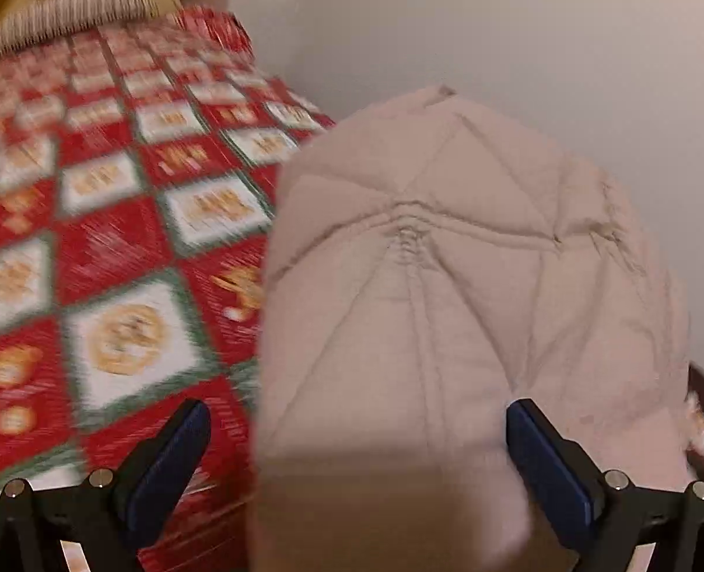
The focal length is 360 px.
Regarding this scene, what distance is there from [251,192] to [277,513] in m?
0.294

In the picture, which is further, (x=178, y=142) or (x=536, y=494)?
(x=178, y=142)

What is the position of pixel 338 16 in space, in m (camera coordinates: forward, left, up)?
(1.299, 0.064, 1.244)

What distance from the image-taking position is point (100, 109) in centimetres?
37.7

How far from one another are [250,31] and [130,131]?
60.73 inches

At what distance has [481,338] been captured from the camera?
0.113 metres

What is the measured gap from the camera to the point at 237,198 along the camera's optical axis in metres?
0.312

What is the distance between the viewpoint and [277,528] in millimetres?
82

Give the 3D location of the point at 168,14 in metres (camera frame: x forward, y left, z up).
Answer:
(1.020, 0.768, 1.141)

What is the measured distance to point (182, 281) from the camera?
236 millimetres

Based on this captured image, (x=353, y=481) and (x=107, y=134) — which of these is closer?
(x=353, y=481)

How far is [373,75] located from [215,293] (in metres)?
1.421

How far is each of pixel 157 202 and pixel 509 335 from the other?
0.979 feet

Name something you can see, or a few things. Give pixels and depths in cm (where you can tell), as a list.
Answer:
- white wall (526, 13): 75.2 cm
- beige quilted padded jacket (445, 293)

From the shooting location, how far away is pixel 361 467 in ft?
0.283

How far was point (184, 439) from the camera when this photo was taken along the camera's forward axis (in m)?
0.085

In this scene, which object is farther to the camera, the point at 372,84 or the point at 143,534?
the point at 372,84

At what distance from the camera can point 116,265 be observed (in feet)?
0.742
